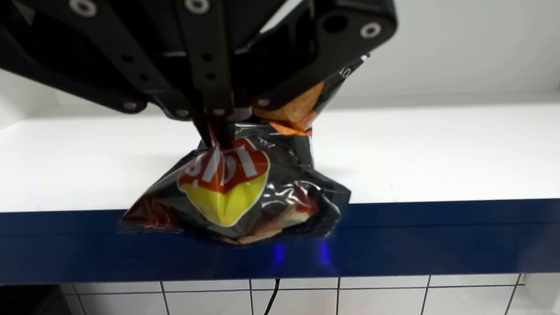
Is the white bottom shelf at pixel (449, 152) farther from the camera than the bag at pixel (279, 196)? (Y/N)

Y

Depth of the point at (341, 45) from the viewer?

roughly 3.6in

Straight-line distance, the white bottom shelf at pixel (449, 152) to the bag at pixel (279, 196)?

roughly 9.4in

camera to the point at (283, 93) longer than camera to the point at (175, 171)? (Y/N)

N

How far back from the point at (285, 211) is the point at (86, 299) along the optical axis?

roughly 23.7in

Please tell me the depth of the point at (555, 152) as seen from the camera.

roughly 11.9in

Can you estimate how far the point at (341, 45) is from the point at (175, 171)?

roughly 3.9in

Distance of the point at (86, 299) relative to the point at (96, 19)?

roughly 34.3in

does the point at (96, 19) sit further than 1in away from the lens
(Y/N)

Y

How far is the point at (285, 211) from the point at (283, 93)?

roughly 2.5in

